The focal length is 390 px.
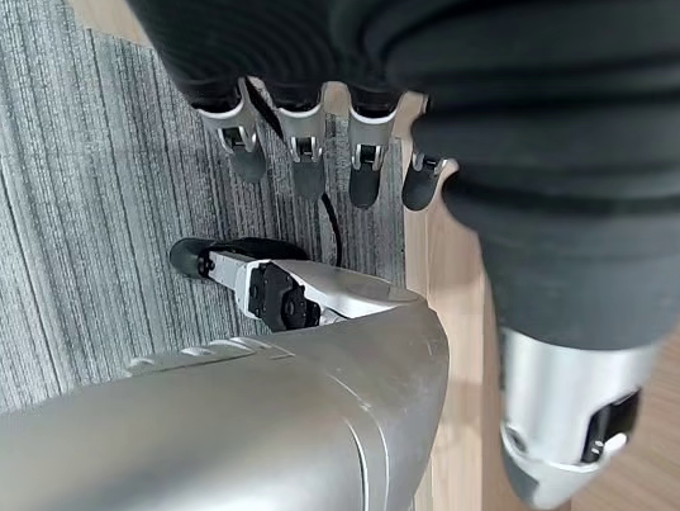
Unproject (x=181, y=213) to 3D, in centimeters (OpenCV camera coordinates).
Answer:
(-21.4, -5.5, 54.1)

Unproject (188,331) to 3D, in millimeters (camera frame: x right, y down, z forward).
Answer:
(-218, 109, 555)

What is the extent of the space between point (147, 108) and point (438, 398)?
50.2 centimetres

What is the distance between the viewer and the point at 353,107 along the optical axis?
14.7cm

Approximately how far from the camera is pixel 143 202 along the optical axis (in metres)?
0.53

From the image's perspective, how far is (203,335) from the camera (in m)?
0.56

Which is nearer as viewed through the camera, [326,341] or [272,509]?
[272,509]

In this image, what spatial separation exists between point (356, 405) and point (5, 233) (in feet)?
1.78

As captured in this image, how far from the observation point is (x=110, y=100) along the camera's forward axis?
508 millimetres

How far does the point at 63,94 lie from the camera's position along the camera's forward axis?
49.3 centimetres

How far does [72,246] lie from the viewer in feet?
1.65

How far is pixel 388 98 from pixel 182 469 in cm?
11.8

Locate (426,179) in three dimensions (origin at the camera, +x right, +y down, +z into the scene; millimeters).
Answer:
(35, -31, 167)

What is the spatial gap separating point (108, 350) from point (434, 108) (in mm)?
585

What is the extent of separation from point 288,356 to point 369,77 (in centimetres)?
10.1

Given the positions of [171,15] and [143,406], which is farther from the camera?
[143,406]

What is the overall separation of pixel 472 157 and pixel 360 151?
4.43 inches

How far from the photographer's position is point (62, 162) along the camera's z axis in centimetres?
49.6

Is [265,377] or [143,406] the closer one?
[143,406]

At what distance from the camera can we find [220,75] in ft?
0.30

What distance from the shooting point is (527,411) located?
0.07 metres

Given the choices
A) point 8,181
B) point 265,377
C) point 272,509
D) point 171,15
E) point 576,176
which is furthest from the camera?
point 8,181

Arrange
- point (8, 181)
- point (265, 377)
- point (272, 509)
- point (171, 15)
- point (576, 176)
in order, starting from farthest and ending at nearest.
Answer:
point (8, 181), point (265, 377), point (272, 509), point (171, 15), point (576, 176)
